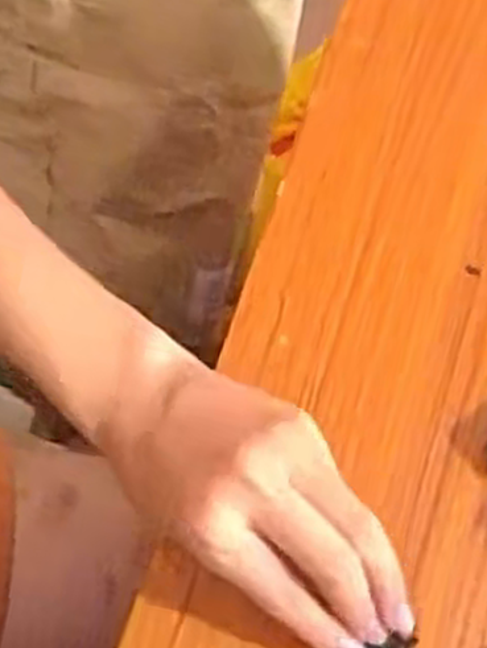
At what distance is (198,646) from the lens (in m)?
0.380

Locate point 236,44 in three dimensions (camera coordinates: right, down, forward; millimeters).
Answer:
(-5, -190, 731)

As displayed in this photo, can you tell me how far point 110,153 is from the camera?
0.801m

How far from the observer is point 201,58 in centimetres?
72.8

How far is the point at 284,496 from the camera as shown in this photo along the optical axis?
1.086 feet

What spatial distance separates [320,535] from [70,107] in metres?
0.526

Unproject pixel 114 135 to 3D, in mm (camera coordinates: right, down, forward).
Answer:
(-97, -139, 786)

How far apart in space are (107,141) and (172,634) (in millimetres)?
487

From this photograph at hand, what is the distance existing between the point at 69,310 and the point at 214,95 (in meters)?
0.410

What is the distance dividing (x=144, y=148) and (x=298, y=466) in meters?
0.492

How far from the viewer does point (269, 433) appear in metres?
0.343

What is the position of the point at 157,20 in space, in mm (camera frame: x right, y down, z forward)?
(-57, -198, 704)

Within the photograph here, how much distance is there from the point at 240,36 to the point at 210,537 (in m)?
0.481

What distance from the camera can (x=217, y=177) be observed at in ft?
2.632

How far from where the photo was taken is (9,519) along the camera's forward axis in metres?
0.558

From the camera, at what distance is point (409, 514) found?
15.93 inches

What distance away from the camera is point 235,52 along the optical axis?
734 millimetres
